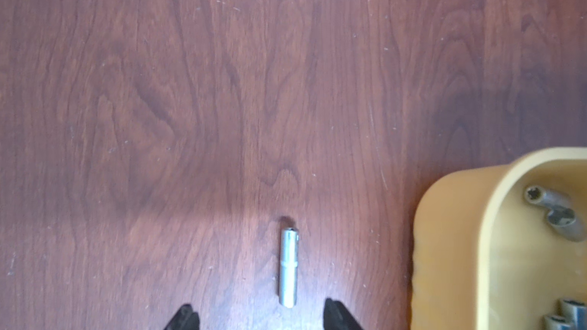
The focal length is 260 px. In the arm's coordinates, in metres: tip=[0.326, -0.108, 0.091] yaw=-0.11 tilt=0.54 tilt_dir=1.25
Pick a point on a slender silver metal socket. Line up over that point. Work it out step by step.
Slender silver metal socket: pixel (291, 236)
Going straight down, the gripper lands at: (251, 247)
Offset right in the image ≈ 0.025 m
Offset up in the image ≈ 0.008 m
Image right, in the arm's axes = (cos(yaw), sin(yaw)) = (cos(-0.11), sin(-0.11)) = (0.994, -0.110)
Image up, in the arm's axes = (-sin(yaw), cos(yaw)) = (0.110, 0.994)
Move = offset right * image right + offset up * image up = 0.025 * (0.994, -0.110) + 0.008 * (0.110, 0.994) = (0.026, 0.005) m
Target = tip + move = (0.326, -0.108) + (0.026, 0.005) = (0.352, -0.103) m
Distance to move = sqrt(0.026^2 + 0.005^2) = 0.026 m
Lined up already (within 0.02 m)? 0.026 >= 0.02, so no
